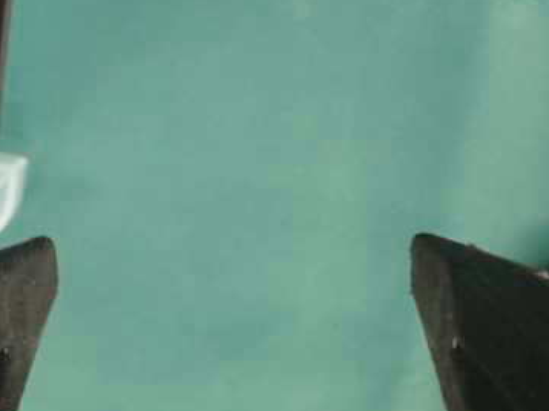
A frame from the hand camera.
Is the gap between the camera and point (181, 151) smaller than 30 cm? No.
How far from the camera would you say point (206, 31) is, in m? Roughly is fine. That's 0.36 m.
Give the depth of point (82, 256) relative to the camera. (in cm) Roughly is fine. Depth: 39 cm.
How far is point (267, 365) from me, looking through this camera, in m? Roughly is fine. Roughly 0.40 m.
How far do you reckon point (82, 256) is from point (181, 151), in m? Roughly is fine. They're about 0.06 m apart.
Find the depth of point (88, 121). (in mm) Looks like 370 mm.
